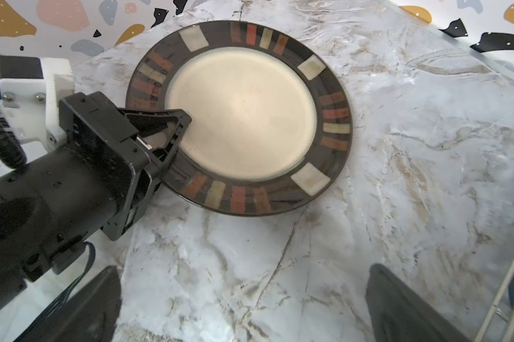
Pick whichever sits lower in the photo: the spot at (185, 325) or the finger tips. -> The spot at (185, 325).
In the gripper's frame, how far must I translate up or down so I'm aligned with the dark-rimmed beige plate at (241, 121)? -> 0.024 m down.
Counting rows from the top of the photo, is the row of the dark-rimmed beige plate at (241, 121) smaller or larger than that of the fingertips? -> Smaller.
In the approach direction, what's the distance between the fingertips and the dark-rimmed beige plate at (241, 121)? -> Approx. 0.189 m.
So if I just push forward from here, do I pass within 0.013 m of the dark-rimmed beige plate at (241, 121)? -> no
